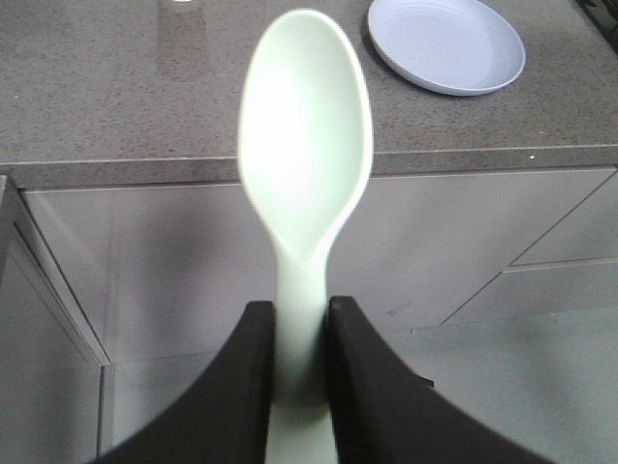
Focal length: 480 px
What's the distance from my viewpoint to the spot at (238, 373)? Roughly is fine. Somewhere near 3 inches.
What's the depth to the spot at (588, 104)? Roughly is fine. Looks like 26 inches.
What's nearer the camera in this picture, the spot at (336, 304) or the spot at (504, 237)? Looks like the spot at (336, 304).
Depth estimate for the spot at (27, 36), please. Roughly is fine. 22 inches or so.
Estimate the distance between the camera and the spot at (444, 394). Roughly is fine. 50 inches from the camera.
